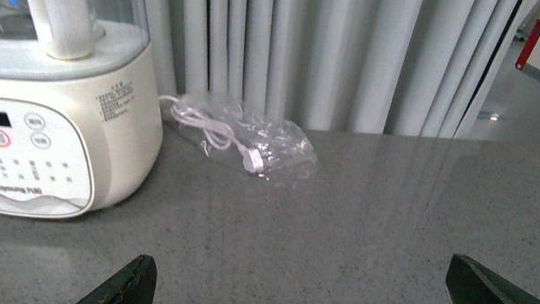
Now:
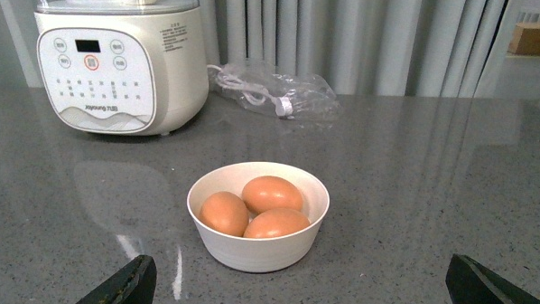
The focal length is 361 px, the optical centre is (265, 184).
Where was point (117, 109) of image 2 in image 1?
[42, 192]
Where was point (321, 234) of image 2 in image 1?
out of view
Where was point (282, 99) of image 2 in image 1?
[252, 155]
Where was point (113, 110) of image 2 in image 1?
[35, 193]
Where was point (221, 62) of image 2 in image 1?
[178, 91]
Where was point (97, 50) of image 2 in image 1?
[7, 124]
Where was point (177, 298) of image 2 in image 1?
out of view
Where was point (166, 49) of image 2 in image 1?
[106, 118]
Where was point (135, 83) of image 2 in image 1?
[64, 164]
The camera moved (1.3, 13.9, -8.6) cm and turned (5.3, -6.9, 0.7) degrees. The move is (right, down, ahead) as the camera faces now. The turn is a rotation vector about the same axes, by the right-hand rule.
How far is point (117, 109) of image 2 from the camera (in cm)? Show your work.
In image 1: (42, 192)
Lens distortion: small
With the camera's turn undone = (42, 192) rotated by (-5.3, 6.9, -0.7) degrees = (97, 226)
Disparity in y = 226 - 109 = 117 px
Pixels from centre = 226 - 184 = 42 px
Depth = (focal length * move down - pixels from centre * move ahead) / disparity = (361 * 13.9 - 42 * (-8.6)) / 117 = (5017.9 - (-361.2)) / 117 = 5379.1 / 117 = 46.0 cm
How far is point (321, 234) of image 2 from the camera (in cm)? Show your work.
In image 1: out of view, so can't triangulate
Estimated depth ≈ 33.0 cm
